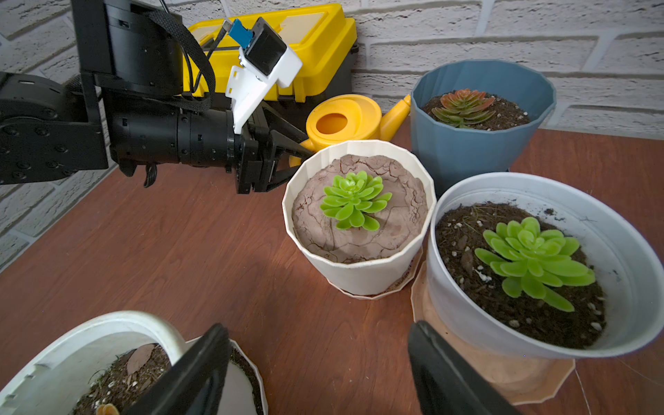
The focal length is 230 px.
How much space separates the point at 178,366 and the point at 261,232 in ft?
1.010

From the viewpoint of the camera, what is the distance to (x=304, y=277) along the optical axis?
0.315 meters

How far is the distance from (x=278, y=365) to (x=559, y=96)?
53.8 cm

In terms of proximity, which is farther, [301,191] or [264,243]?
[264,243]

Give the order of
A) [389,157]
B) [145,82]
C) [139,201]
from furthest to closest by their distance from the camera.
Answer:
1. [139,201]
2. [389,157]
3. [145,82]

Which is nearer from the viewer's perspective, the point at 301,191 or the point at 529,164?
the point at 301,191

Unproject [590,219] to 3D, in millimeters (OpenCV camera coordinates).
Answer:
(205, 11, 176)

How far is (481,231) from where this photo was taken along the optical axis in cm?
19.9

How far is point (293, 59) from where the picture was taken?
7.96 inches

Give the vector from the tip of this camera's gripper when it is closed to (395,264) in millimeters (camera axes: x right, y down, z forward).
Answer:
(60, -5, 93)

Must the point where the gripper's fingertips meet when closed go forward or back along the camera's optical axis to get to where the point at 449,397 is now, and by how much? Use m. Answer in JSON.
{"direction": "back", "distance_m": 0.027}

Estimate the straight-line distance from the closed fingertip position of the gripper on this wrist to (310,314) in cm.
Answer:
20.5

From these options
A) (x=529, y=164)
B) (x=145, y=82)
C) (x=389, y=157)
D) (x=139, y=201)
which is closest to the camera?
(x=145, y=82)

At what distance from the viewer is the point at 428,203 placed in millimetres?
204

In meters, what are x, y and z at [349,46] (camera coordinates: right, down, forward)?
(0.045, -0.228, 0.360)

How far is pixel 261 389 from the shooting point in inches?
9.88

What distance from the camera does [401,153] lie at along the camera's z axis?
0.230 m

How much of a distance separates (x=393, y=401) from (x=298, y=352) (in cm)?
10.5

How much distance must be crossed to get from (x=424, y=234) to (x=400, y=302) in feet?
0.385

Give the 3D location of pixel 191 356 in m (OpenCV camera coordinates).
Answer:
(-0.041, 0.046, 0.075)

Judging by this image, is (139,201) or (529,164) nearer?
(529,164)

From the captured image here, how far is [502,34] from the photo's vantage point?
0.348 m

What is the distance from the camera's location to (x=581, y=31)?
312mm

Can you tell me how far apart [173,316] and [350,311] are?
0.815 ft

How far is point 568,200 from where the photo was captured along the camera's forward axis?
18.4 centimetres

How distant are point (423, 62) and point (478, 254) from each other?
0.364m

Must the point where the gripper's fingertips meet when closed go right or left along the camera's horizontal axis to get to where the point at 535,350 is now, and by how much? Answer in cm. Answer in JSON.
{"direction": "right", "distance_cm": 12.6}
